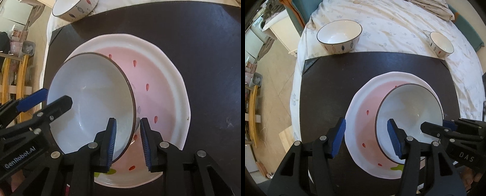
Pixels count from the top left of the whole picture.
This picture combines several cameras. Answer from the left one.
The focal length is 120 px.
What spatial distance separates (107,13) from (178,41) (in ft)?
0.49

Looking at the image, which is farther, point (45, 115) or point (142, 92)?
point (142, 92)

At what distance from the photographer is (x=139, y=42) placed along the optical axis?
128 mm

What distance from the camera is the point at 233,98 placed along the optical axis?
0.379 ft

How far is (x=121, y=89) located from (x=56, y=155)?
0.09m

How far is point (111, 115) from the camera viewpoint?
0.14 meters

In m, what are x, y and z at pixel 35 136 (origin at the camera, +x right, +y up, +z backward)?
(-0.067, -0.031, -0.078)

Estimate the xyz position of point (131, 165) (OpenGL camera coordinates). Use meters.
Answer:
(0.013, -0.086, -0.142)

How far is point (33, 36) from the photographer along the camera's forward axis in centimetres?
133.3

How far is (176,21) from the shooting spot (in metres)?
0.15

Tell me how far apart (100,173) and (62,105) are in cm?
10.6

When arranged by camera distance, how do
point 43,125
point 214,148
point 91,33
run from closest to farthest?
point 43,125 < point 214,148 < point 91,33

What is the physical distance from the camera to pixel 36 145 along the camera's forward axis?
77mm

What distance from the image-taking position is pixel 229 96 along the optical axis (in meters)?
0.12

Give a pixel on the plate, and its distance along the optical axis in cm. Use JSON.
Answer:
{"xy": [162, 81], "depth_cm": 12.8}

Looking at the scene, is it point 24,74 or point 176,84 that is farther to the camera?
point 24,74

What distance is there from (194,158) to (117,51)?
5.63 inches

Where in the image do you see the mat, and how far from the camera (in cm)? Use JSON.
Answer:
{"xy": [223, 61], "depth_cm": 12.2}

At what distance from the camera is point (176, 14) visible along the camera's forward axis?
14.9 centimetres

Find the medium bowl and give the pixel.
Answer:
(75,3)
